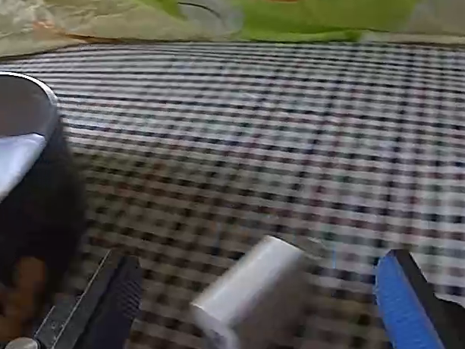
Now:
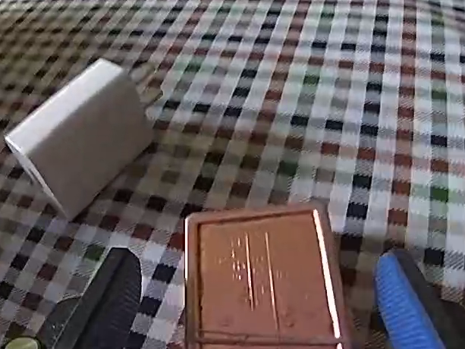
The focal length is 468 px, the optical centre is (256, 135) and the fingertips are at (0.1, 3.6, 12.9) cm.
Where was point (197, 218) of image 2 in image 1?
out of view
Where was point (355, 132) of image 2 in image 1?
out of view
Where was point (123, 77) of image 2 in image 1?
[294, 255]
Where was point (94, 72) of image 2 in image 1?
[270, 250]
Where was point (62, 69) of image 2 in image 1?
[201, 225]
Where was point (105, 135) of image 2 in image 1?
[277, 303]
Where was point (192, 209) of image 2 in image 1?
out of view
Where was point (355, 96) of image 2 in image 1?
out of view
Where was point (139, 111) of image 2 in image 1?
[301, 281]
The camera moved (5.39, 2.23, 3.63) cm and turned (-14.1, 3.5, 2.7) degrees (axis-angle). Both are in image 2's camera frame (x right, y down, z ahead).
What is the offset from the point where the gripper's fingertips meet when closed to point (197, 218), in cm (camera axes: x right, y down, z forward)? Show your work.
In image 1: out of view, so can't triangulate
Depth ≈ 13.4 cm
Right of the camera = (x - centre x) · depth / focal length = (197 - 256) · 13.4 / 468 = -1.7 cm
Down from the camera = (y - centre y) · depth / focal length = (218 - 135) · 13.4 / 468 = 2.4 cm
From the fingertips = (right, down, depth) - fingertips = (-1.7, 2.4, 13.4) - (0.1, 3.6, 12.9) = (-1.8, -1.2, 0.5) cm
Between the fingers? maybe
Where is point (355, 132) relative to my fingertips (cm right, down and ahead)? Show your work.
In image 1: out of view, so can't triangulate
Depth ≈ 17.6 cm
Right of the camera = (x - centre x) · depth / focal length = (355 - 256) · 17.6 / 468 = 3.7 cm
Down from the camera = (y - centre y) · depth / focal length = (132 - 135) · 17.6 / 468 = -0.1 cm
From the fingertips = (right, down, depth) - fingertips = (3.7, -0.1, 17.6) - (0.1, 3.6, 12.9) = (3.6, -3.7, 4.7) cm
Between the fingers? no
